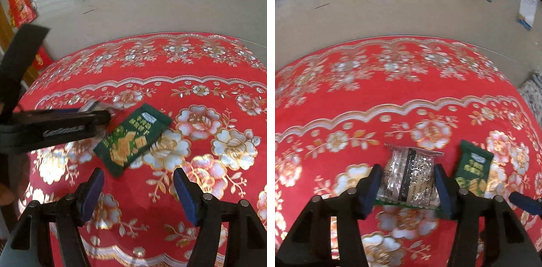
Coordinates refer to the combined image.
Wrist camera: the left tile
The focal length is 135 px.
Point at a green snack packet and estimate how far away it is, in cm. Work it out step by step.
Pixel: (132, 139)
Edges: (104, 164), (160, 111)
Size in pixels = sqrt((160 - 104)^2 + (164 - 111)^2) = 77 px
Physical size ≈ 9.5 cm
Distance from the camera = focal length * physical size / size in pixels = 135 * 9.5 / 77 = 16.7 cm
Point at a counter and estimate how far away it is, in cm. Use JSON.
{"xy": [227, 79], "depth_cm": 18.9}
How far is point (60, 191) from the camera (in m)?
0.147
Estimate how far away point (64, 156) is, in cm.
17.6
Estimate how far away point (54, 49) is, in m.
0.447
